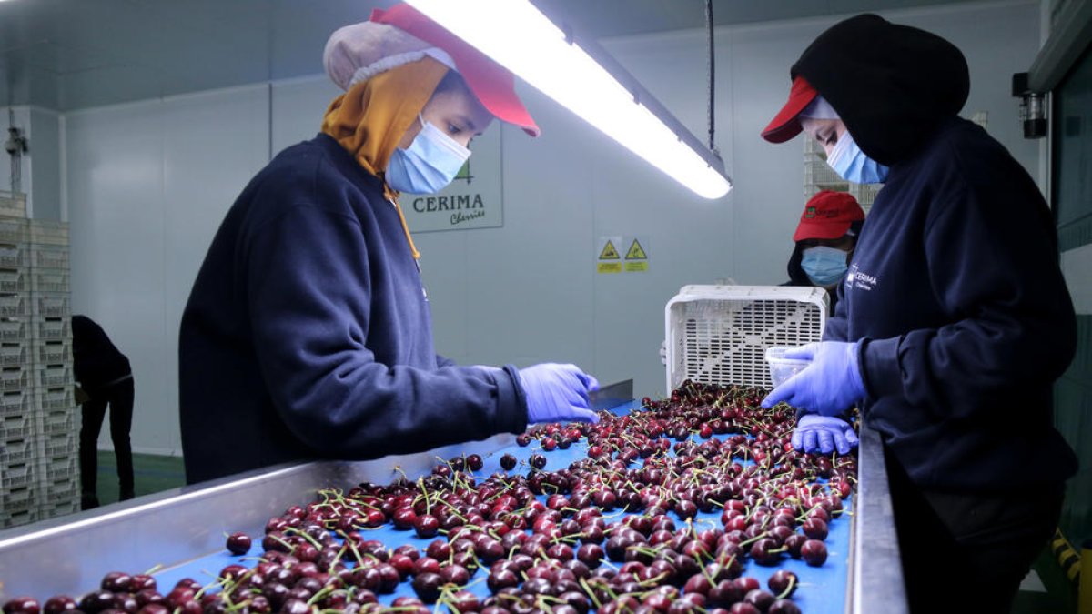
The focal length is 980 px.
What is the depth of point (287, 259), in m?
1.217
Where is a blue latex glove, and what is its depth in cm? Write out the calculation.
Location: (823, 379)
Edge pixels: (763, 407), (856, 363)
Apparent size = √((856 − 763)² + (407 − 363)²) = 103 px
Real size ≈ 14.8 cm
Depth = focal length × real size / apparent size = 980 × 14.8 / 103 = 140.8 cm
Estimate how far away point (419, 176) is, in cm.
145.8
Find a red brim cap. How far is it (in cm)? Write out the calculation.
Location: (791, 113)
Edge pixels: (772, 142), (808, 83)
Apparent size = √((808 − 772)² + (142 − 83)²) = 69 px
Real size ≈ 11.0 cm
Depth = focal length × real size / apparent size = 980 × 11.0 / 69 = 156.2 cm
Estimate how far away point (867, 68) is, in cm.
140.4
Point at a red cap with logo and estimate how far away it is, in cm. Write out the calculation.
Location: (828, 216)
Edge pixels: (793, 235), (857, 203)
Apparent size = √((857 − 793)² + (235 − 203)²) = 72 px
Real size ≈ 16.8 cm
Depth = focal length × real size / apparent size = 980 × 16.8 / 72 = 228.7 cm
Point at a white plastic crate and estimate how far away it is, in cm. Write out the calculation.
Location: (738, 331)
Edge pixels: (668, 348), (828, 305)
Apparent size = √((828 − 668)² + (348 − 305)²) = 166 px
Real size ≈ 37.1 cm
Depth = focal length × real size / apparent size = 980 × 37.1 / 166 = 219.0 cm
